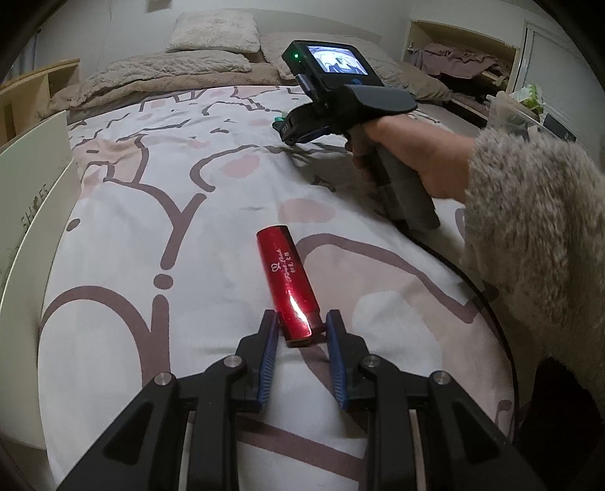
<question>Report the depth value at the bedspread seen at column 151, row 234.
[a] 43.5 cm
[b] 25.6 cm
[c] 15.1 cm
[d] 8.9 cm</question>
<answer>c</answer>
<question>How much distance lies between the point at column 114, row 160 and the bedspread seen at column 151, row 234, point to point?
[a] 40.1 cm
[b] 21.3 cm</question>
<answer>b</answer>
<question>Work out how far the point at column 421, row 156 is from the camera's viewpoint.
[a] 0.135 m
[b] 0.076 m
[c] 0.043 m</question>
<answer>a</answer>
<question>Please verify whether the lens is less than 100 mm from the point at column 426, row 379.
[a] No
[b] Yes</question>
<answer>b</answer>
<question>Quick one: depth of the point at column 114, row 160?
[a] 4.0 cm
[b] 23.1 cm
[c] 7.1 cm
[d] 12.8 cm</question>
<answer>b</answer>
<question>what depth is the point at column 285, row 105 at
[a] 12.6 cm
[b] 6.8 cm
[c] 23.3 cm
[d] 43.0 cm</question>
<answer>d</answer>
